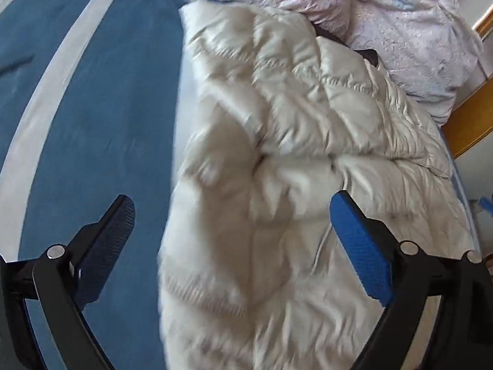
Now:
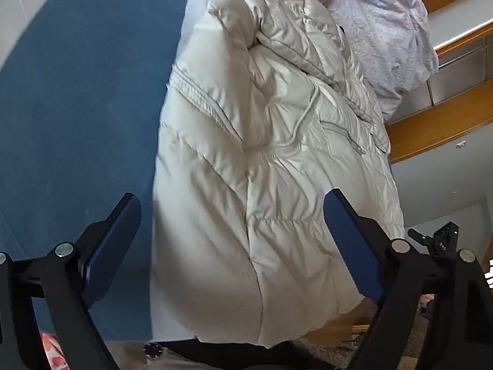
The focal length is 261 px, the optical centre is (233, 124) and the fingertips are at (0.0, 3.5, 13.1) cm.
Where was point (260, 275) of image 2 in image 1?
out of view
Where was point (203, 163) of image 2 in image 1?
[199, 347]
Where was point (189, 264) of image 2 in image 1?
out of view
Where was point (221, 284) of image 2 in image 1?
out of view
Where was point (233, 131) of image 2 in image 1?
[231, 306]
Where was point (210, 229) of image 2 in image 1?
out of view
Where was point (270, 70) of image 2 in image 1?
[282, 190]
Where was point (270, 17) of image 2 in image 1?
[273, 119]
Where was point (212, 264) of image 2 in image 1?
out of view
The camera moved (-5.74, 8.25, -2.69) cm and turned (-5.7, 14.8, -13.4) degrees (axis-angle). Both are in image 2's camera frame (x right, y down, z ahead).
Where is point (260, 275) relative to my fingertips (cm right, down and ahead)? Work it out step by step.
In image 1: out of view, so can't triangulate
Depth ≈ 12.6 cm
Right of the camera ≈ 1.5 cm
Down from the camera ≈ 8.3 cm
From the fingertips = (right, down, depth) - fingertips = (1.5, 8.3, 12.6) - (0.0, 3.5, 13.1) = (1.5, 4.8, -0.5) cm
If I closed now, would that point be between the fingertips? no
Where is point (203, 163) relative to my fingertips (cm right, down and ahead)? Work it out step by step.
In image 1: (199, 347)
Lens distortion: too large to triangulate
Depth ≈ 13.4 cm
Right of the camera = (x - centre x) * depth / focal length = (203 - 233) * 13.4 / 261 = -1.5 cm
Down from the camera = (y - centre y) * depth / focal length = (163 - 124) * 13.4 / 261 = 2.0 cm
From the fingertips = (right, down, depth) - fingertips = (-1.5, 2.0, 13.4) - (0.0, 3.5, 13.1) = (-1.5, -1.5, 0.3) cm
If I closed now, would that point be between the fingertips? maybe
